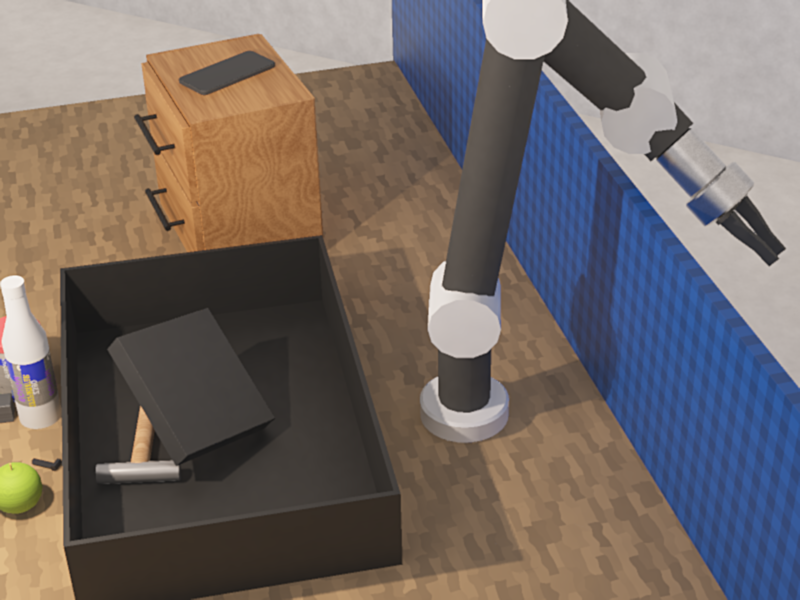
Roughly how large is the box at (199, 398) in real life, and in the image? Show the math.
Real size ≈ 19.1 cm
Opposite edges: (156, 325), (226, 444)
Size in pixels = sqrt((226 - 156)^2 + (444 - 325)^2) = 138 px
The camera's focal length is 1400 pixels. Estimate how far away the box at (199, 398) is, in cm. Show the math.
Distance = focal length * real size / size in pixels = 1400 * 19.1 / 138 = 193.8 cm
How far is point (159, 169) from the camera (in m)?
2.41
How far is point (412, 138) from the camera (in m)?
2.68
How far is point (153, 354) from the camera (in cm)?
189.7
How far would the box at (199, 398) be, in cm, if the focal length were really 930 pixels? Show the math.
Distance = focal length * real size / size in pixels = 930 * 19.1 / 138 = 128.7 cm
